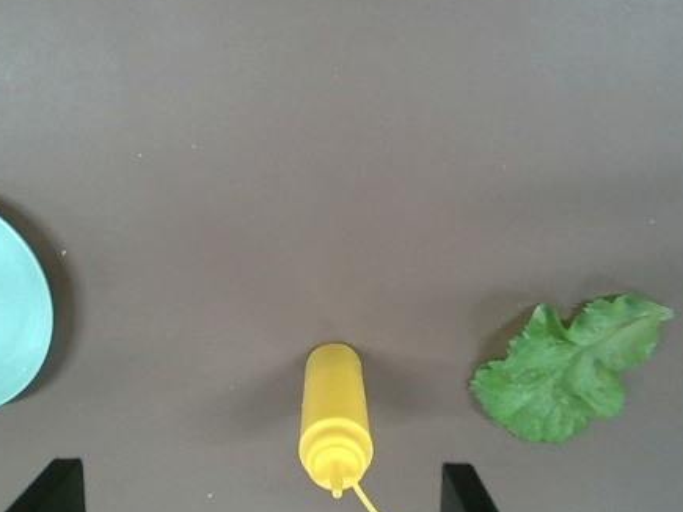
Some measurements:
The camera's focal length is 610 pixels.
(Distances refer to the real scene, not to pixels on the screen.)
### Find the distance between the spot at pixel [186, 453] and the spot at pixel [539, 131].
405 mm

### please estimate depth for the spot at pixel [679, 258]
504 mm

### dist the spot at pixel [168, 44] to the spot at pixel [68, 327]?
250 mm

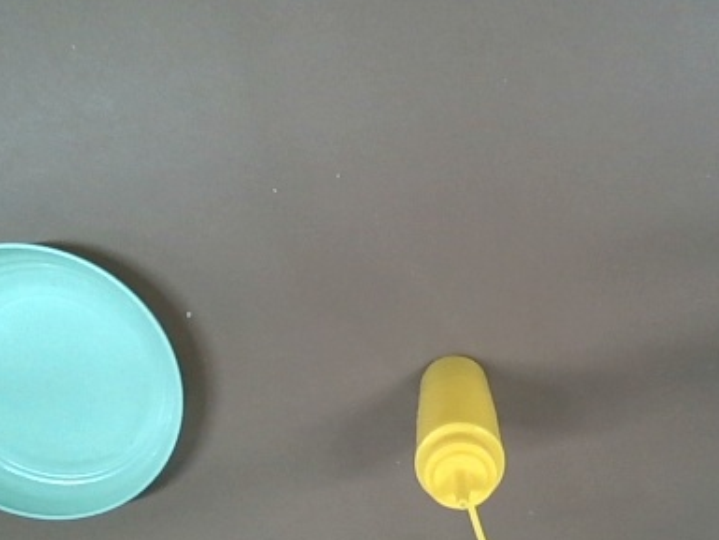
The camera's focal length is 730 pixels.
### Find the distance between the spot at pixel [648, 165] and the spot at pixel [385, 47].
185 mm

### please estimate depth for the spot at pixel [99, 111]
495 mm

### dist the spot at pixel [635, 167] to the spot at pixel [458, 14]?
148 mm

